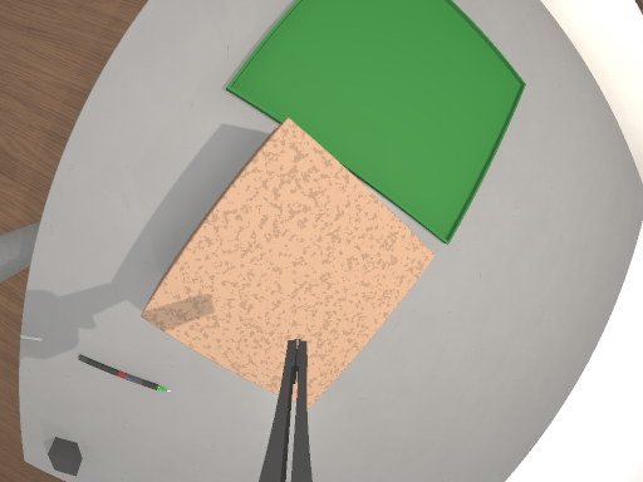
> What's the spatial distance between the pen at (x=121, y=374) and the block at (x=65, y=456)?
18.6 cm
> Looking at this photo, is the point at (x=482, y=134) farther from the camera than the pen at (x=121, y=374)?
yes
> What's the camera depth reading for the block at (x=65, y=456)?
26.3 cm
> What is the direct line distance between the box at (x=288, y=267) and the tray at (x=391, y=97)?
22.4 cm
> When you look at this picture and think about how far things are from the camera, which would you say is nearer, the point at (x=157, y=197) or the tray at (x=391, y=97)?
the point at (x=157, y=197)
> Between the box at (x=288, y=267) and the point at (x=225, y=118), what's closest to the camera?
the box at (x=288, y=267)
